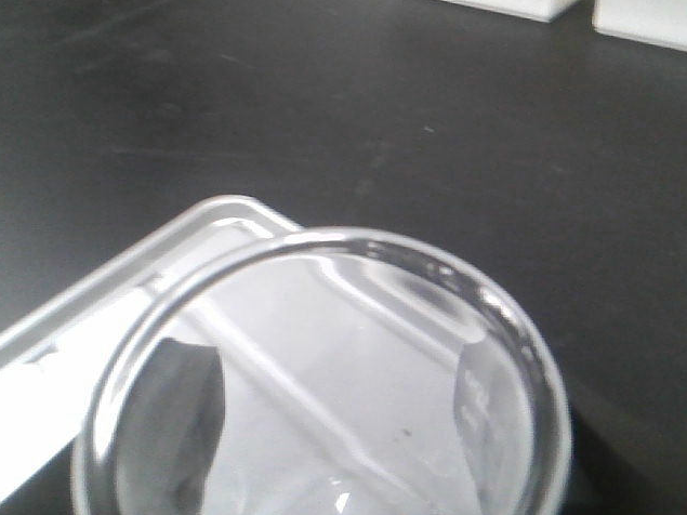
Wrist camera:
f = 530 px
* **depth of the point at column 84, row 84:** 13.9 inches.
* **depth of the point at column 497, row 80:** 12.0 inches.
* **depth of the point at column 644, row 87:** 11.2 inches.
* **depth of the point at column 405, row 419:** 6.8 inches.
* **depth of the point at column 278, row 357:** 7.8 inches.
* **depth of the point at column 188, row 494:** 3.8 inches.
